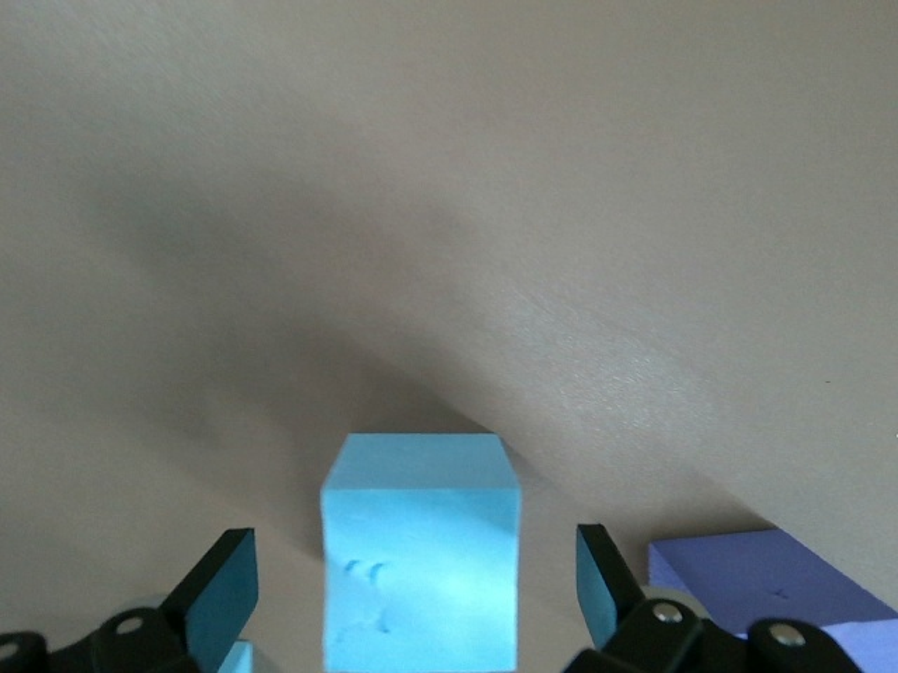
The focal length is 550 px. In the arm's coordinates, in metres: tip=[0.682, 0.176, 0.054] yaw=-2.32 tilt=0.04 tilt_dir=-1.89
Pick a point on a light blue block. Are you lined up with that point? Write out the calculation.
Light blue block: pixel (418, 508)
Where the gripper would land: (416, 536)
Error right in the image ~ 0.000 m
Error up in the image ~ 0.011 m
Image right, in the arm's axes = (cos(yaw), sin(yaw)) = (cos(-2.32), sin(-2.32)) = (-0.681, -0.732)
Image up, in the arm's axes = (-sin(yaw), cos(yaw)) = (0.732, -0.681)
Move = error right * image right + error up * image up = 0.000 * (-0.681, -0.732) + 0.011 * (0.732, -0.681) = (0.008, -0.007) m
Target = tip + move = (0.682, 0.176) + (0.008, -0.007) = (0.690, 0.169) m
Length of the move = sqrt(0.008**2 + (-0.007)**2) = 0.011 m
Lined up (within 0.02 m)? 0.011 < 0.02, so yes
